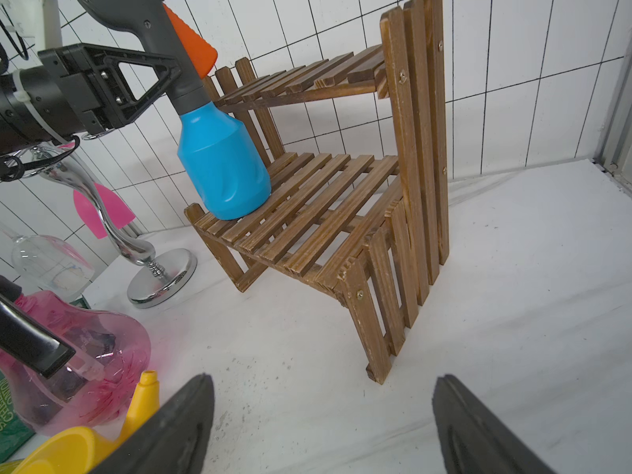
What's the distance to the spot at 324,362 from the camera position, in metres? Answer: 0.339 metres
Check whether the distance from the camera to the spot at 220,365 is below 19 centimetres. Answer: no
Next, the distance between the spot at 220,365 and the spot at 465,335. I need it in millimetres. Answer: 332 millimetres
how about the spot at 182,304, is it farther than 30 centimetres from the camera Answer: yes
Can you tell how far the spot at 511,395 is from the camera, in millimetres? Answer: 250 millimetres
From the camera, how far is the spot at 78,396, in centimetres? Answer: 34.8 centimetres
